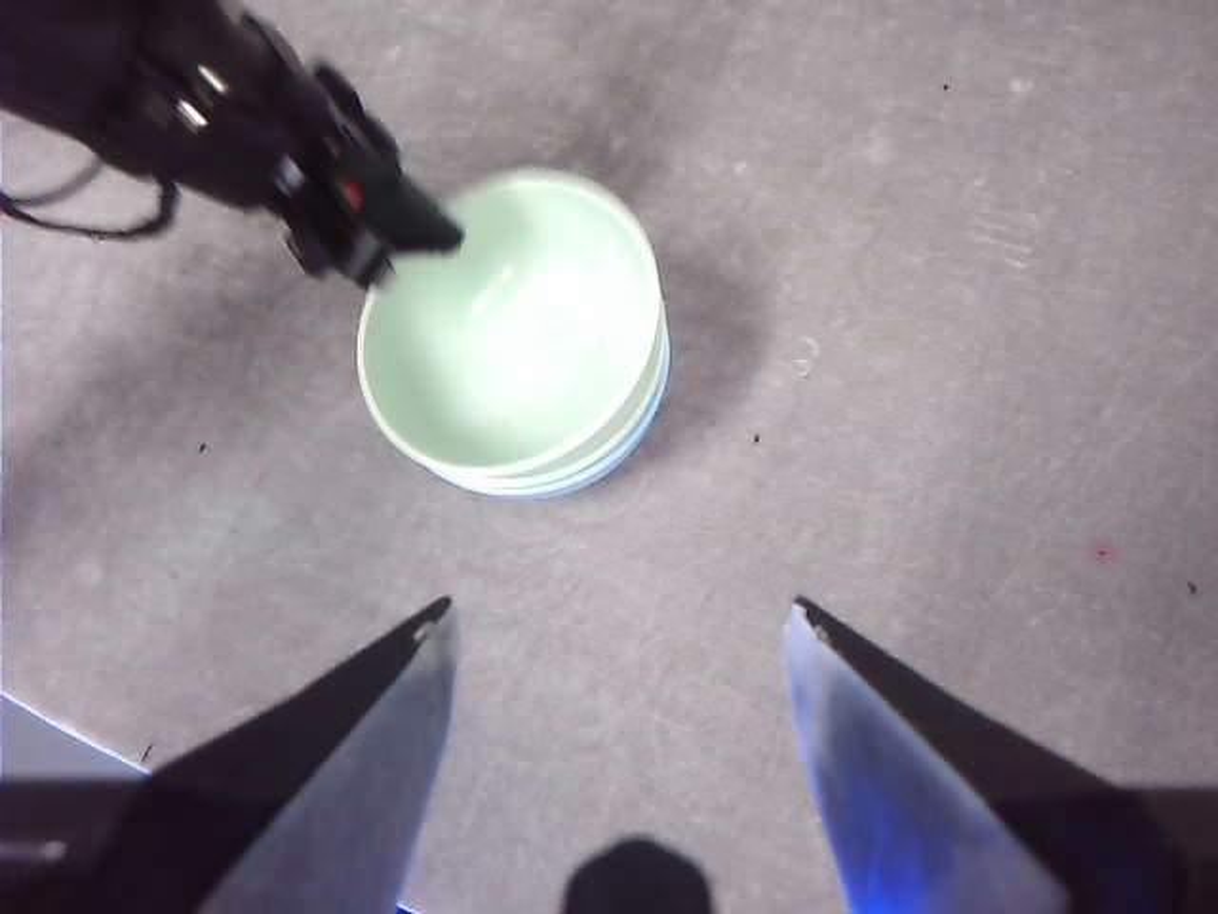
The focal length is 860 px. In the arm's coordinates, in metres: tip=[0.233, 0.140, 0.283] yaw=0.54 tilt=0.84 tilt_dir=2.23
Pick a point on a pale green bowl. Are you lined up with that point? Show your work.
Pale green bowl: at (505, 347)
Where the gripper would land, going straight down: (702, 807)
Gap right in the image ≈ -0.093 m
Gap up in the image ≈ 0.214 m
Image right, in the arm's axes = (cos(yaw), sin(yaw)) = (cos(0.54), sin(0.54)) = (0.858, 0.514)
Image up, in the arm's axes = (-sin(yaw), cos(yaw)) = (-0.514, 0.858)
Move = gap right * image right + gap up * image up = -0.093 * (0.858, 0.514) + 0.214 * (-0.514, 0.858) = (-0.190, 0.136) m
New position = tip + move = (0.233, 0.140) + (-0.190, 0.136) = (0.043, 0.276) m
Distance to move = sqrt((-0.190)^2 + 0.136^2) = 0.234 m
Lined up (within 0.02 m)? 0.234 >= 0.02, so no
